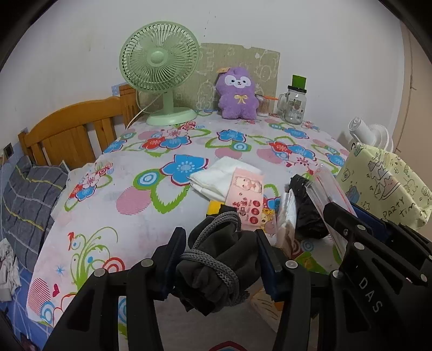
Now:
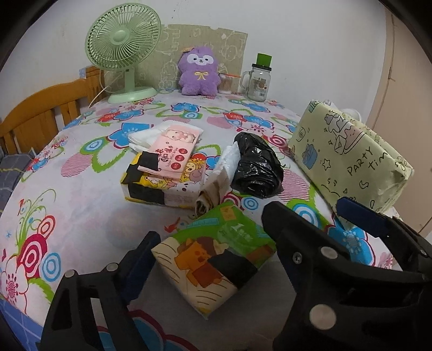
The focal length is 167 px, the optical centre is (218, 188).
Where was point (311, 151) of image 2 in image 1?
[354, 192]
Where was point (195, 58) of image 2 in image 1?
[233, 80]
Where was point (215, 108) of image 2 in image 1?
[260, 137]
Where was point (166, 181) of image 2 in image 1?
hidden
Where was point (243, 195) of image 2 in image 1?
[302, 238]
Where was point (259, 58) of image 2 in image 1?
[294, 79]
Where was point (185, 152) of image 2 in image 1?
[259, 204]
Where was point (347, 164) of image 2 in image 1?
[383, 208]
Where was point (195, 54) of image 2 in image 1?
[232, 75]
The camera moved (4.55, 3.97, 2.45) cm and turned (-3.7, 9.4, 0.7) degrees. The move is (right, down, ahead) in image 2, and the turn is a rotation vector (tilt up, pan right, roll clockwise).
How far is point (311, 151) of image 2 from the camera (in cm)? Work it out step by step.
In image 1: (354, 192)
Lens distortion: too large to triangulate
Depth by eye: about 19.2 cm
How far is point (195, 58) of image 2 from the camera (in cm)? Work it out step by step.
In image 1: (233, 80)
Lens distortion: too large to triangulate
Depth by eye: about 42.7 cm
